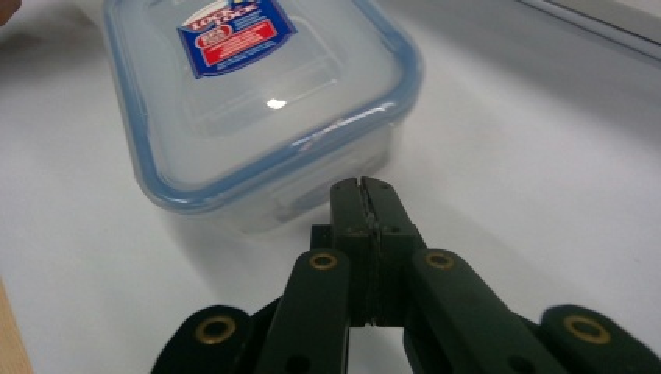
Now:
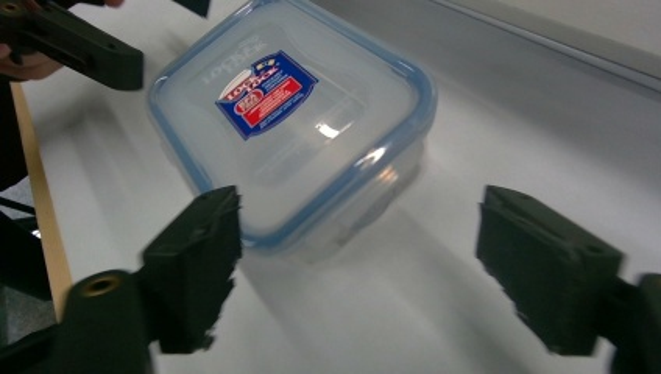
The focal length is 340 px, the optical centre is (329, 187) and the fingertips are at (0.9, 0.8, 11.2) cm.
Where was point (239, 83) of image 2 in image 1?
[209, 13]
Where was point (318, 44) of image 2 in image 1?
out of view
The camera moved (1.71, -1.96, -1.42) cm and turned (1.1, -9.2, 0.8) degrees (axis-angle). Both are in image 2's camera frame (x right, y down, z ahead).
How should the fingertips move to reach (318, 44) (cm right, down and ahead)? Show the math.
Match in image 1: out of view, so can't triangulate
Depth by eye ≈ 13.9 cm
Right of the camera = (x - centre x) * depth / focal length = (318 - 329) * 13.9 / 340 = -0.4 cm
Down from the camera = (y - centre y) * depth / focal length = (44 - 187) * 13.9 / 340 = -5.8 cm
From the fingertips = (right, down, depth) - fingertips = (-0.4, -5.8, 13.9) - (0.9, 0.8, 11.2) = (-1.3, -6.6, 2.7) cm
Between the fingers? no
